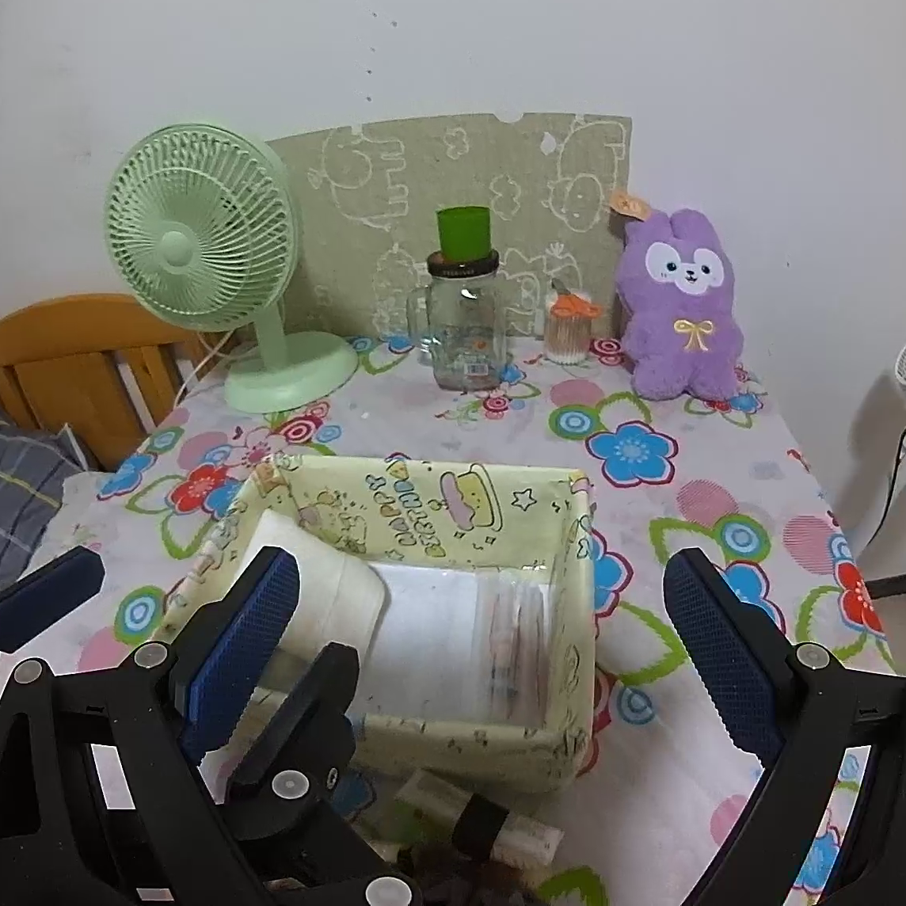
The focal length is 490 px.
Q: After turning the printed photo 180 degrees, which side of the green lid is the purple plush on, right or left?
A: Left
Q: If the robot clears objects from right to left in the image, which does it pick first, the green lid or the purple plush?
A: The purple plush
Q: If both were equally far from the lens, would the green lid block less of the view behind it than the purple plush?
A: Yes
